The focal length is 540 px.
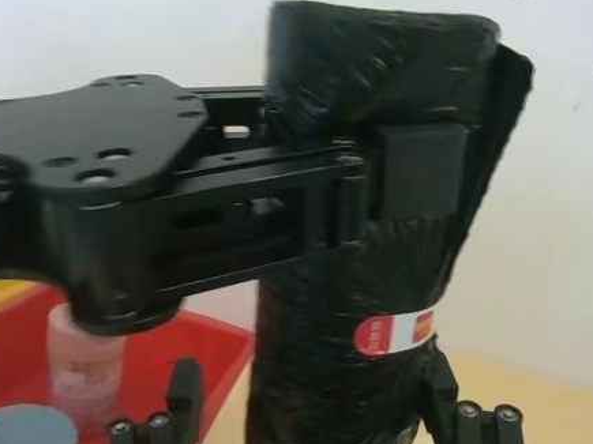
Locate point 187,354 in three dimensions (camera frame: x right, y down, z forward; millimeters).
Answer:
(-83, 101, 401)

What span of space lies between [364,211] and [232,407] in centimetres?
23.2

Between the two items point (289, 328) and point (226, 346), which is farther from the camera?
point (226, 346)

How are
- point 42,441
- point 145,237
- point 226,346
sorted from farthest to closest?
point 226,346 → point 42,441 → point 145,237

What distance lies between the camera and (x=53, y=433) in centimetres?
23.8

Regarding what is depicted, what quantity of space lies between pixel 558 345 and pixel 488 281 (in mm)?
81

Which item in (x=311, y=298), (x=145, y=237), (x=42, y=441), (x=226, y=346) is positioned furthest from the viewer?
(x=226, y=346)

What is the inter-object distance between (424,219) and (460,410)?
2.02 inches

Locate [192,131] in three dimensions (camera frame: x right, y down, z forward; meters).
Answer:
(-0.021, -0.018, 0.111)

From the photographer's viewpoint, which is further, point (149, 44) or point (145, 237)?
point (149, 44)

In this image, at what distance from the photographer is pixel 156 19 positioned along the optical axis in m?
0.447

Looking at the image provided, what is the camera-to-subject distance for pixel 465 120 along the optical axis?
0.114 m

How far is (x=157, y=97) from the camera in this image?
0.133 m

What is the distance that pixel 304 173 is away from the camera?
0.104 meters

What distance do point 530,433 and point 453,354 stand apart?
0.277 feet

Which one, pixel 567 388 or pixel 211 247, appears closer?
pixel 211 247

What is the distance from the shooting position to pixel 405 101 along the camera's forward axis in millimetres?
106

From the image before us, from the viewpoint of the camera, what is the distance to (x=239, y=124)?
0.149m

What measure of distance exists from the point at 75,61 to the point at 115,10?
0.193 ft

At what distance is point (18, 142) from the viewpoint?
0.104 meters

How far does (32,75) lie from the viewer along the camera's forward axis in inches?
19.10

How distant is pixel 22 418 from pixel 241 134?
0.611 feet

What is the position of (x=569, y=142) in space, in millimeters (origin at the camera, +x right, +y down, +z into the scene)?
(205, -60, 408)
